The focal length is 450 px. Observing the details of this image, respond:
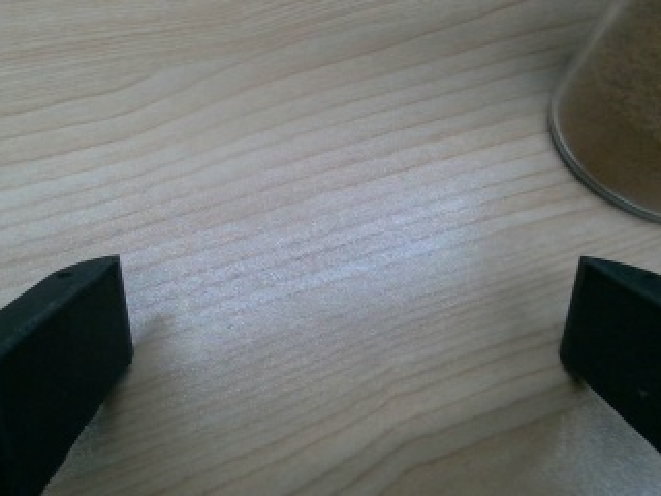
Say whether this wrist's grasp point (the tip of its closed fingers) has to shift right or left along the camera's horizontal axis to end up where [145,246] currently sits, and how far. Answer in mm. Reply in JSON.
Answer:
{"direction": "left", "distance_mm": 30}

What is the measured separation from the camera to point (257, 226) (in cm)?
7.0

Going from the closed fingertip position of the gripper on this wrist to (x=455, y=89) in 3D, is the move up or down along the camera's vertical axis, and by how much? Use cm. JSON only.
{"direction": "up", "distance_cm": 3.8}

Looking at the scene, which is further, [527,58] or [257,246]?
[527,58]

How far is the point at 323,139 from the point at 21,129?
51 millimetres

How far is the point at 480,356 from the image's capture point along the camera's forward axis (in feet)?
0.217

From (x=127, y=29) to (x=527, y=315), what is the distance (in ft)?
0.290

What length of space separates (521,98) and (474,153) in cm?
1.9

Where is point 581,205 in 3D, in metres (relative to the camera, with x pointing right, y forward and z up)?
(0.043, 0.080, 0.007)

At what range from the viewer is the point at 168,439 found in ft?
0.180

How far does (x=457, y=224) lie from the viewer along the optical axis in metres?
0.075

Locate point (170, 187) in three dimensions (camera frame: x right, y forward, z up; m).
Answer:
(-0.026, 0.071, 0.010)

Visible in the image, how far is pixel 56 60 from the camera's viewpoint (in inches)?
3.12

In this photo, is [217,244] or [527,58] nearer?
[217,244]

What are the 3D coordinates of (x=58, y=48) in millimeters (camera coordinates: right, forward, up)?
(-51, 81, 38)

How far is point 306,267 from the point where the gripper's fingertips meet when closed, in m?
0.046

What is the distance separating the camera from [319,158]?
0.253 feet

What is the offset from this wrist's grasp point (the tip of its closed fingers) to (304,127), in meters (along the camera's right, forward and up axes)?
(-0.006, -0.034, 0.029)

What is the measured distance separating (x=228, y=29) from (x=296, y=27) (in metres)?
0.014

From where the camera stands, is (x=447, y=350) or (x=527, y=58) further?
(x=527, y=58)

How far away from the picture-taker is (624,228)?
0.259ft

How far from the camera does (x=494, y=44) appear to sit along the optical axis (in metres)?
0.095

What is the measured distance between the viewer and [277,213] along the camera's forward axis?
0.072 meters

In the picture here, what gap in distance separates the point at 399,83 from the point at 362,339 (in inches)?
2.00
